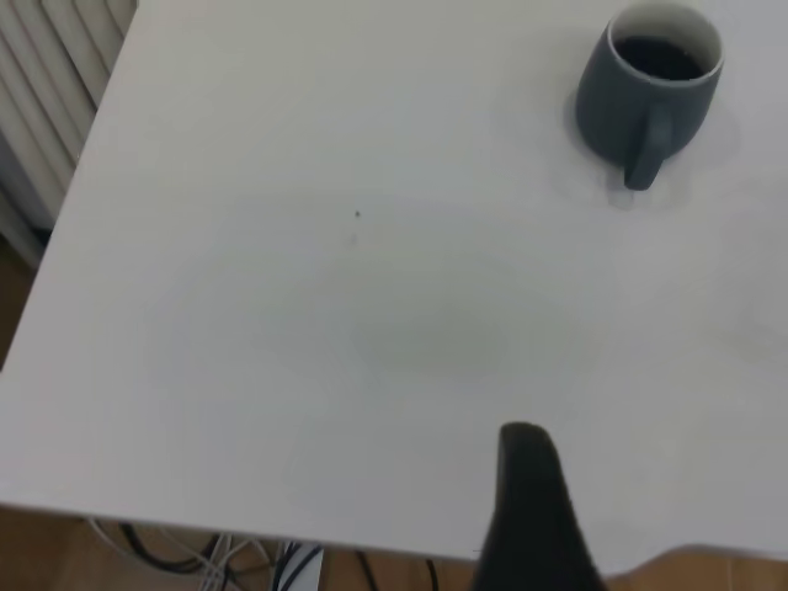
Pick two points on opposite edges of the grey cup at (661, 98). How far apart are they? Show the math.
True size ≈ 8.9 cm
Edge pixels: (588, 62), (703, 120)
Apparent size = √((703 − 588)² + (120 − 62)²) = 129 px
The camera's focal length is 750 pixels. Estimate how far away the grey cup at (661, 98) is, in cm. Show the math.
Distance = focal length × true size ÷ apparent size = 750 × 8.9 ÷ 129 = 51.7 cm
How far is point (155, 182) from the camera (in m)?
0.561
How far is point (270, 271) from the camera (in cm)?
52.6
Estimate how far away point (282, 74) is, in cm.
61.2
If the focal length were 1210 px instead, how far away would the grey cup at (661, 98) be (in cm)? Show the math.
Distance = focal length × true size ÷ apparent size = 1210 × 8.9 ÷ 129 = 83.5 cm
